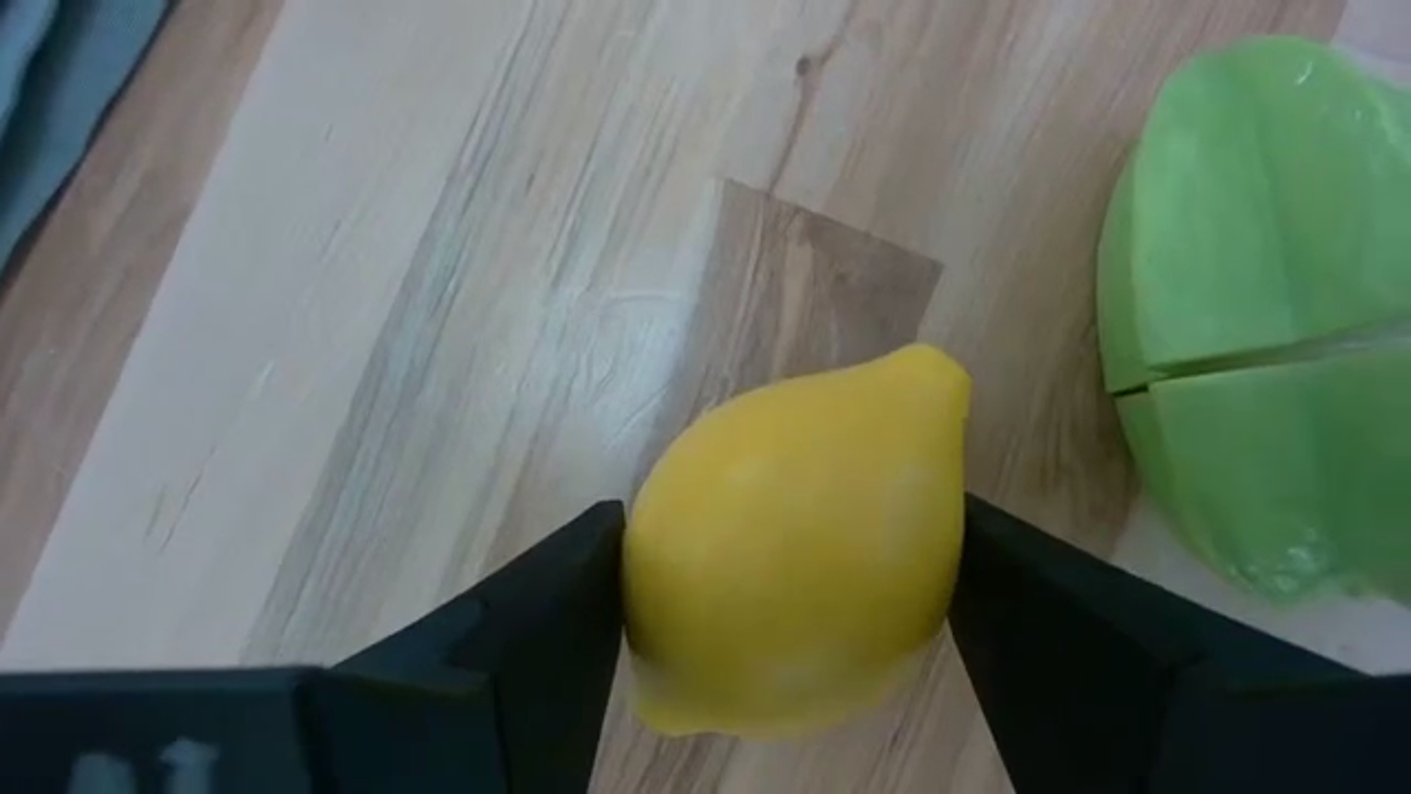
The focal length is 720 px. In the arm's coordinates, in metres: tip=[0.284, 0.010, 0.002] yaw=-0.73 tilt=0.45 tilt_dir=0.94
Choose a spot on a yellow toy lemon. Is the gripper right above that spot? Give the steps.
Yellow toy lemon: pixel (790, 548)
Where the gripper would land: (778, 529)
Error right in the image ≈ 0.001 m
Error up in the image ≈ 0.001 m
Image right, in the arm's axes = (cos(yaw), sin(yaw)) = (cos(-0.73), sin(-0.73)) = (0.745, -0.667)
Image up, in the arm's axes = (-sin(yaw), cos(yaw)) = (0.667, 0.745)
Move = error right × image right + error up × image up = 0.001 × (0.745, -0.667) + 0.001 × (0.667, 0.745) = (0.001, 0.000) m
Goal = tip + move = (0.284, 0.010) + (0.001, 0.000) = (0.285, 0.010) m
Distance to move = √(0.001² + 0.000²) = 0.001 m
Lined up (within 0.02 m)? 0.001 < 0.02, so yes
